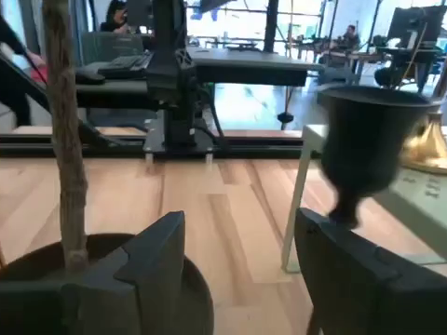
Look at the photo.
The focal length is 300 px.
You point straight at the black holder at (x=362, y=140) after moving 1.3 in right and 1.3 in up.
